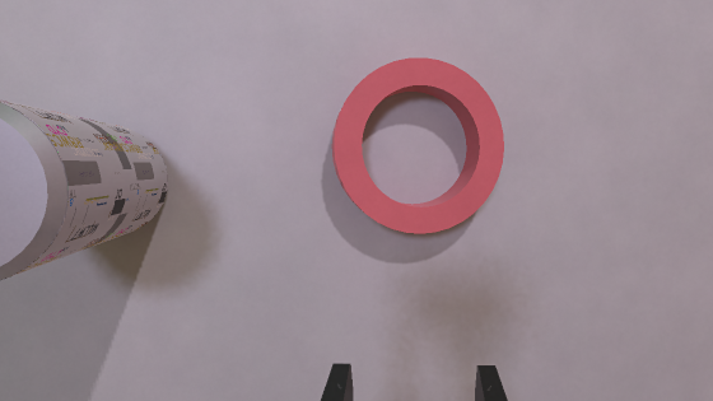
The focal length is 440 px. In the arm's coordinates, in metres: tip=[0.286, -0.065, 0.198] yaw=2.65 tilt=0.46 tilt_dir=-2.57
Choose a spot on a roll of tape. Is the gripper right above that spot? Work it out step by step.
Roll of tape: at (472, 124)
Going straight down, the gripper lands at: (356, 264)
Offset right in the picture ≈ 0.074 m
Offset up in the picture ≈ 0.093 m
Picture right, in the arm's axes = (cos(yaw), sin(yaw)) = (cos(2.65), sin(2.65)) = (-0.882, 0.472)
Picture up, in the arm's axes = (-sin(yaw), cos(yaw)) = (-0.472, -0.882)
Move = offset right · picture right + offset up · picture up = 0.074 · (-0.882, 0.472) + 0.093 · (-0.472, -0.882) = (-0.109, -0.047) m
New position = tip + move = (0.286, -0.065) + (-0.109, -0.047) = (0.177, -0.112) m
Distance to move = √((-0.109)² + (-0.047)²) = 0.119 m
Lined up (within 0.02 m)? 0.119 ≥ 0.02, so no
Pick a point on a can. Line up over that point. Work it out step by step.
Can: at (63, 185)
Going straight down, the gripper lands at: (356, 264)
Offset right in the picture ≈ -0.115 m
Offset up in the picture ≈ 0.060 m
Picture right, in the arm's axes = (cos(yaw), sin(yaw)) = (cos(2.65), sin(2.65)) = (-0.882, 0.472)
Picture up, in the arm's axes = (-sin(yaw), cos(yaw)) = (-0.472, -0.882)
Move = offset right · picture right + offset up · picture up = -0.115 · (-0.882, 0.472) + 0.060 · (-0.472, -0.882) = (0.073, -0.107) m
New position = tip + move = (0.286, -0.065) + (0.073, -0.107) = (0.359, -0.172) m
Distance to move = √(0.073² + (-0.107)²) = 0.130 m
Already lined up (within 0.02 m)? 0.130 ≥ 0.02, so no
